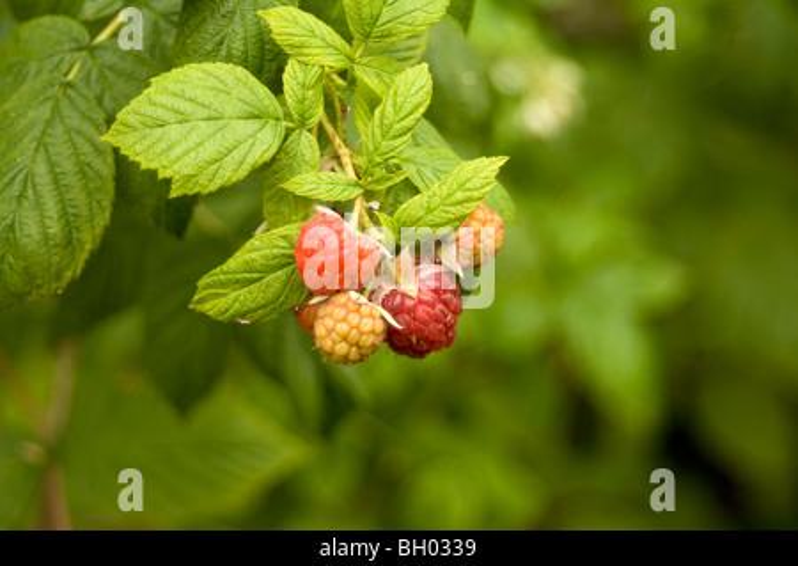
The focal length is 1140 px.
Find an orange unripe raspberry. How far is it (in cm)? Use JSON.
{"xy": [348, 329], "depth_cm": 24.8}
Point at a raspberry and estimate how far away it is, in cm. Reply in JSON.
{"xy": [424, 313], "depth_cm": 25.4}
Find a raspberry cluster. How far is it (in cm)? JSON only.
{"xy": [392, 302], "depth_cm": 25.9}
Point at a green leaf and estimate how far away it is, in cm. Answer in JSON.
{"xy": [201, 126], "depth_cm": 26.4}
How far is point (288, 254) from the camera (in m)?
0.254
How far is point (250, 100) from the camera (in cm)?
26.6
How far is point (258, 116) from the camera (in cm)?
26.6
